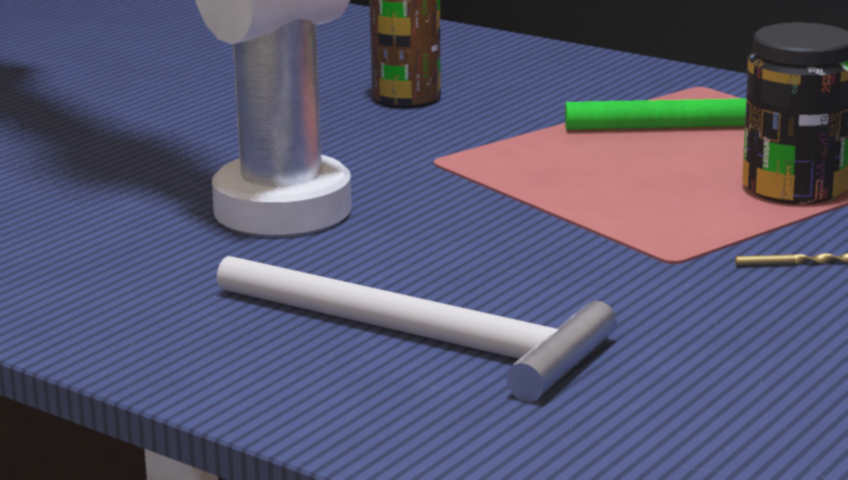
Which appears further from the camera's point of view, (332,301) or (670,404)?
(332,301)

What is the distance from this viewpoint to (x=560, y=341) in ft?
3.963

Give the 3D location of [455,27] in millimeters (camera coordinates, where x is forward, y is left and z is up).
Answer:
(2006, -34, 229)

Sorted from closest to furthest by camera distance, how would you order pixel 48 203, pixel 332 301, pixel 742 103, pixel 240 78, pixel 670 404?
pixel 670 404
pixel 332 301
pixel 240 78
pixel 48 203
pixel 742 103

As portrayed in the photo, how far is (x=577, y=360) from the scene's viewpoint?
121.7 centimetres

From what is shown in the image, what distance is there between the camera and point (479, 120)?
1712 millimetres

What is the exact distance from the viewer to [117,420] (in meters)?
1.197

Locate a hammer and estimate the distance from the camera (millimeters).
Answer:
[435,321], 1257 millimeters

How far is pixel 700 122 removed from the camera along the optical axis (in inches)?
65.39

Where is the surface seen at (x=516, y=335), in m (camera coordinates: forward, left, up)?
(1.229, -0.061, -0.063)

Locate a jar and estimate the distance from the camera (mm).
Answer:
[797, 114], 1458 mm

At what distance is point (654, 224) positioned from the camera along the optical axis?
1457 millimetres

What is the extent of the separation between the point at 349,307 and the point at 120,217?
11.46 inches

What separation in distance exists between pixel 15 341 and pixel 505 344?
34.0 cm

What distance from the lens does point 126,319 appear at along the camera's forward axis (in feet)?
4.311

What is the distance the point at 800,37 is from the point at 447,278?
1.156 ft

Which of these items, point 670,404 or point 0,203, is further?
point 0,203

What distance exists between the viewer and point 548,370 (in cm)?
118.2

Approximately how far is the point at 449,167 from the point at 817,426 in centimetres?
52.3
